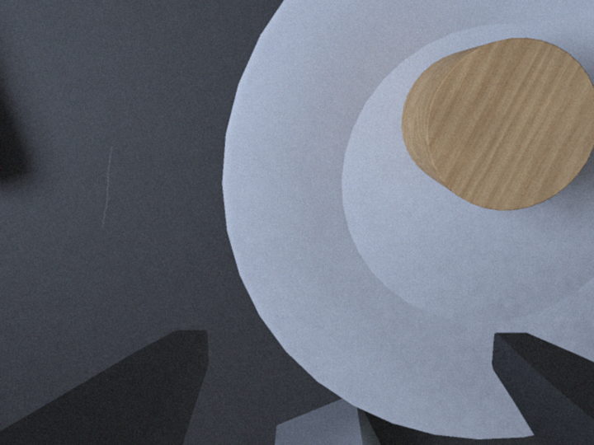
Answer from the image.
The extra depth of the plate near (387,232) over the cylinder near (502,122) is 5.2 centimetres.
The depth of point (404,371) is 20.4 centimetres.
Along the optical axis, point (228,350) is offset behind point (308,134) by 3.2 centimetres.
